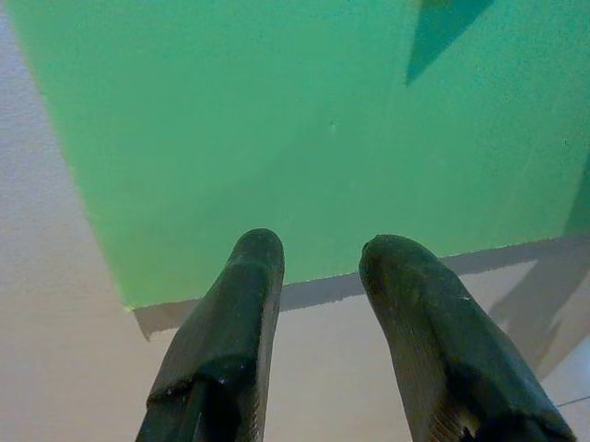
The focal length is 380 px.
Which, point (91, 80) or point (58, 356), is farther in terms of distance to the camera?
point (58, 356)

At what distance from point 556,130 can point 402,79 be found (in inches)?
5.27

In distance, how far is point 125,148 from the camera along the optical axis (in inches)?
6.96

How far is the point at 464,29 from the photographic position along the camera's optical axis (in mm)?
187

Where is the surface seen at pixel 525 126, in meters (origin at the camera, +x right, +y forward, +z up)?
(0.148, 0.241, 0.063)

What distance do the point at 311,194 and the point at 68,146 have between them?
126 mm

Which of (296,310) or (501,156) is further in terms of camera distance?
(296,310)

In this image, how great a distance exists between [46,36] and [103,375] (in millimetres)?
254

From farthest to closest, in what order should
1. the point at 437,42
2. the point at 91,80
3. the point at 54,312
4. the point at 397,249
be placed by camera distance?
the point at 54,312 → the point at 437,42 → the point at 91,80 → the point at 397,249

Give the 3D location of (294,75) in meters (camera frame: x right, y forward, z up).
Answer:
(-0.001, 0.177, 0.070)

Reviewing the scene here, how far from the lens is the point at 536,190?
0.286 metres

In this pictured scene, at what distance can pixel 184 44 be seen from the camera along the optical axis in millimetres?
157

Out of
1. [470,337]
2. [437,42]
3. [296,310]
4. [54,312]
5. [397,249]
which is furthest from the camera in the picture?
[296,310]

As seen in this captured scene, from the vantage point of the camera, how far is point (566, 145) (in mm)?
265

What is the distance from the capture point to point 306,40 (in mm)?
169

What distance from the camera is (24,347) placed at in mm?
255

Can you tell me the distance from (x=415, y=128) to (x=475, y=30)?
0.183 ft

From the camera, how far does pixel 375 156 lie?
0.220 m

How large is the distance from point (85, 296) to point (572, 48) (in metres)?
0.330

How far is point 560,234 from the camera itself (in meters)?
0.338

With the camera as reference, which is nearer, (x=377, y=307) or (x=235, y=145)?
(x=377, y=307)

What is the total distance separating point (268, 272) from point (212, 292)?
1.3 centimetres

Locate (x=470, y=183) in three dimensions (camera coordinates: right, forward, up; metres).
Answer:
(0.120, 0.259, 0.027)
